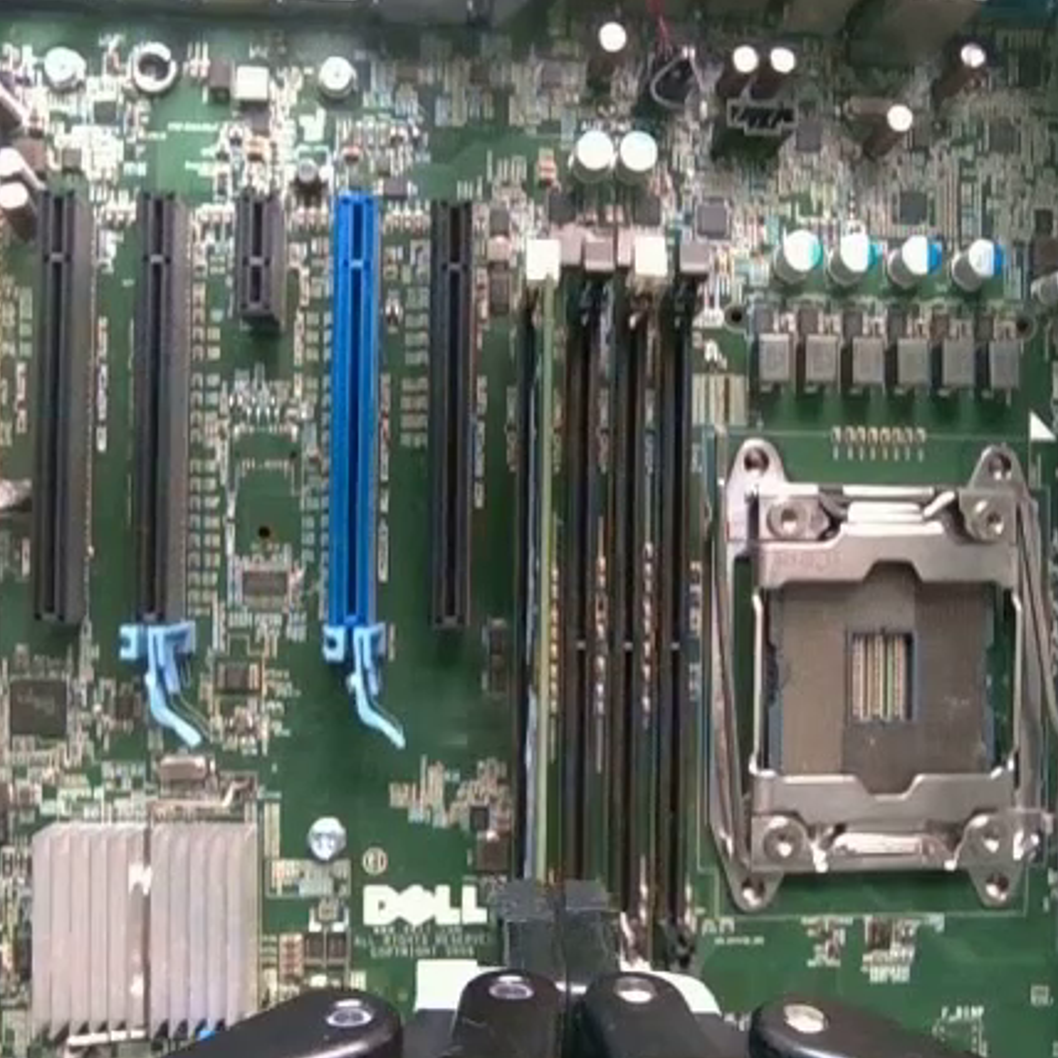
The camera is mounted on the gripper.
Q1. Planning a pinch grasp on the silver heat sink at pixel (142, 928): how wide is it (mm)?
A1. About 45 millimeters.

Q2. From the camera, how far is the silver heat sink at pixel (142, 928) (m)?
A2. Somewhere near 0.20 meters.

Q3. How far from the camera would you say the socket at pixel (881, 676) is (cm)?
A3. It's about 22 centimeters away.

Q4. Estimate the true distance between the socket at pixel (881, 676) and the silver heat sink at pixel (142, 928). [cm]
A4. About 17 centimeters, straight-line.

